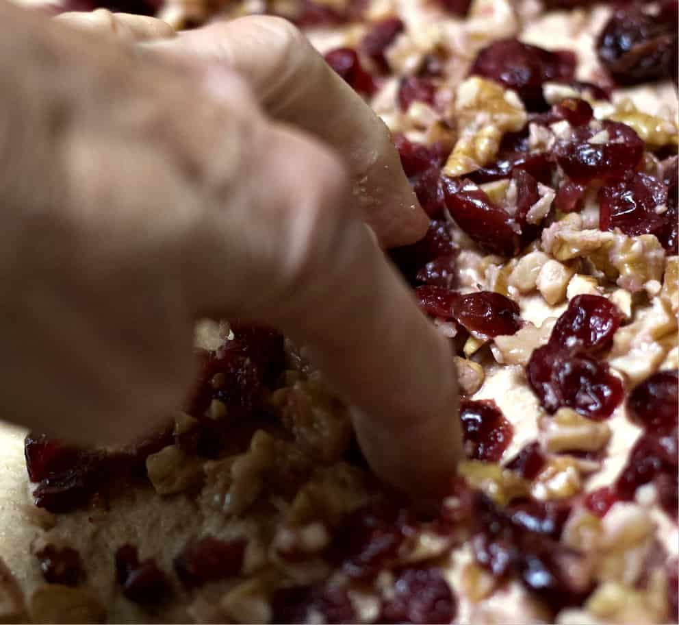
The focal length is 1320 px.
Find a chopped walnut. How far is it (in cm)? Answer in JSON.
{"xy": [482, 123], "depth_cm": 21.3}
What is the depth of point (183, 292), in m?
0.141
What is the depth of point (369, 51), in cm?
24.2
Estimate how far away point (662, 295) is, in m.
0.185
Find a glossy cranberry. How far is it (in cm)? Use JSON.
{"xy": [524, 68], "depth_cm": 22.2}
